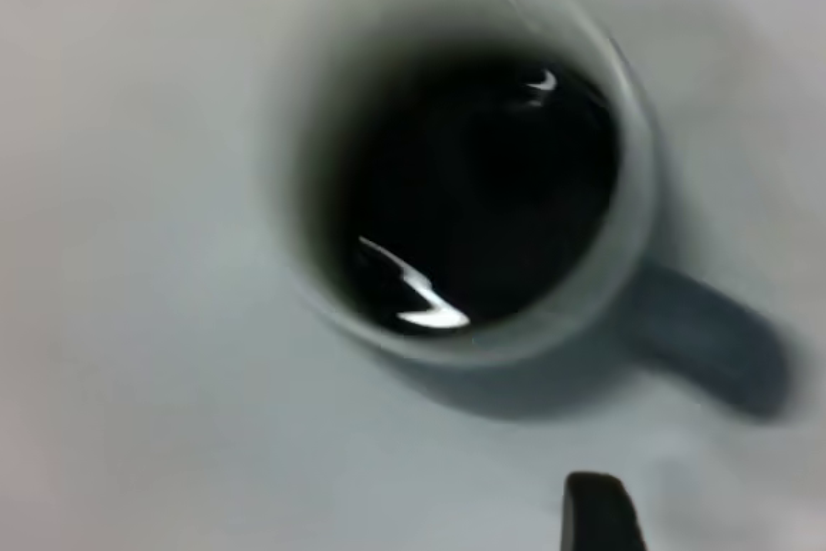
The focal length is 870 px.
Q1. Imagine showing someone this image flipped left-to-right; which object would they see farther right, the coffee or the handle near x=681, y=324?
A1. the coffee

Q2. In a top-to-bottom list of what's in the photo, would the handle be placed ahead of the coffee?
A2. no

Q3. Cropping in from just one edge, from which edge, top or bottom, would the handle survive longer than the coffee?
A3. top

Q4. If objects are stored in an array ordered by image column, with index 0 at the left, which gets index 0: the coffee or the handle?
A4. the coffee

